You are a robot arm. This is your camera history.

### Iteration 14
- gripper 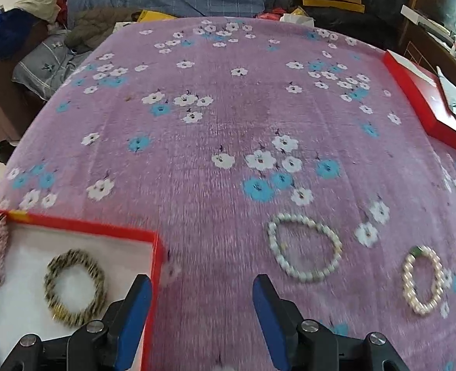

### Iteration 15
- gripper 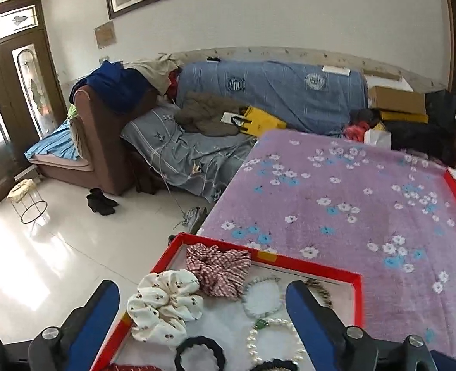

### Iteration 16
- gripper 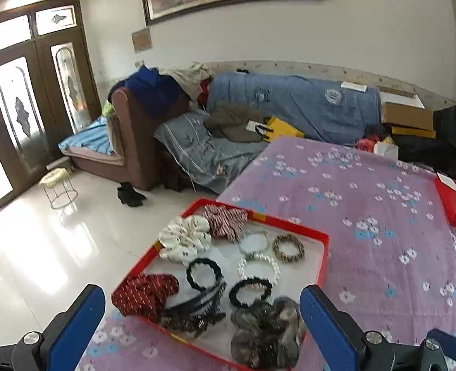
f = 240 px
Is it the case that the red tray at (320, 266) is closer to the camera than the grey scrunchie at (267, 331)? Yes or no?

no

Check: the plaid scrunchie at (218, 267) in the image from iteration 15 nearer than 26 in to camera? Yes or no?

yes

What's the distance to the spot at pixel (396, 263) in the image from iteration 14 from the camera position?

I'd say 6.8 in.

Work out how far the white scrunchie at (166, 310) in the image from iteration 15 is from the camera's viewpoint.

Close to 8.9 in.

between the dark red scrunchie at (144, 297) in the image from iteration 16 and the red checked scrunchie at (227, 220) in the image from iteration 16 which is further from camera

My answer is the red checked scrunchie.

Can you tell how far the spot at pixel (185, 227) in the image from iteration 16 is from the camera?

The camera is 15.4 in from the spot at pixel (185, 227) in the image from iteration 16.

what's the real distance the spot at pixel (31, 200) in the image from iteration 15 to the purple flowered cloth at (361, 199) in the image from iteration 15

Around 108.8 in, point to point.

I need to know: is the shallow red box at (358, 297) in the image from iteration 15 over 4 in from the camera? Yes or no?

yes

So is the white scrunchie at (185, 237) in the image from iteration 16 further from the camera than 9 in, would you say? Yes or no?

yes

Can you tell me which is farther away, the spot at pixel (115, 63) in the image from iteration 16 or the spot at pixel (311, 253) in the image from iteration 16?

The spot at pixel (115, 63) in the image from iteration 16 lies farther out.

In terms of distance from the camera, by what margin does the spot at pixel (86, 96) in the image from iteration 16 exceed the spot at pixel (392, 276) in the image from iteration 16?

It's 106.3 in deeper.

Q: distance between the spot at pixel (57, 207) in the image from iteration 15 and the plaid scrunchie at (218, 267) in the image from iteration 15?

Around 85.3 in, point to point.

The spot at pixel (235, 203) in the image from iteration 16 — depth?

Roughly 20.1 in from the viewpoint.

